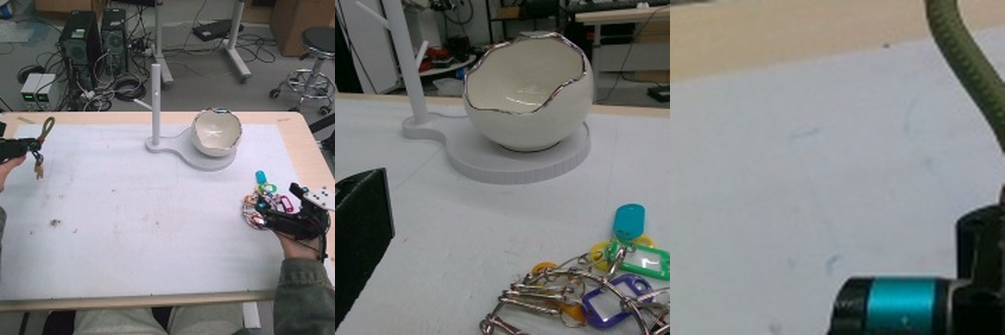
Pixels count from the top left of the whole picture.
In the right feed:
Prompt: Distance of the surface at 688,159 from the lens?
Options: 11 inches | 22 inches
Response: 11 inches

Prompt: From where this photo was taken, how far away is the surface at 725,195?
Options: 11 inches | 5 inches
Response: 11 inches

Prompt: Which is closer to the camera if you compare the surface at 913,52 and the surface at 722,198?
Options: the surface at 722,198 | the surface at 913,52
Response: the surface at 722,198

Prompt: How far off is the surface at 725,125 from whoever took this picture?
Options: 6 inches | 12 inches
Response: 12 inches

Prompt: How much distance separates the camera from the surface at 756,116?
Options: 12 inches | 4 inches | 7 inches
Response: 12 inches

Prompt: what depth is the surface at 756,99 at
Options: 12 inches | 65 inches | 21 inches | 37 inches
Response: 12 inches

Prompt: The surface at 913,52 is how far from the surface at 756,116?
Options: 5 inches | 3 inches | 7 inches
Response: 3 inches

Prompt: Not the pixel distance, the real one: how far is the surface at 688,159 from the surface at 722,198?
Response: 1 inch

